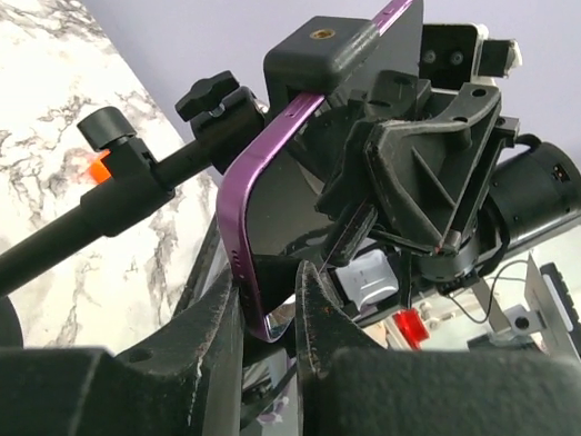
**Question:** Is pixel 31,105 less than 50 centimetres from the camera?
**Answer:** yes

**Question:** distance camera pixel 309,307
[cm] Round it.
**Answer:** 10 centimetres

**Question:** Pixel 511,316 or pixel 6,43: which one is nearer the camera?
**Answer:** pixel 6,43

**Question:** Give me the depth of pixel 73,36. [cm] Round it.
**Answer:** 50 centimetres

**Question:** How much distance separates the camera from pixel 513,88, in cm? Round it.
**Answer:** 64 centimetres

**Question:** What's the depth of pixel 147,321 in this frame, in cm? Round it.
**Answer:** 38 centimetres

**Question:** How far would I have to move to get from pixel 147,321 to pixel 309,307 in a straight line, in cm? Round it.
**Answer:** 31 centimetres

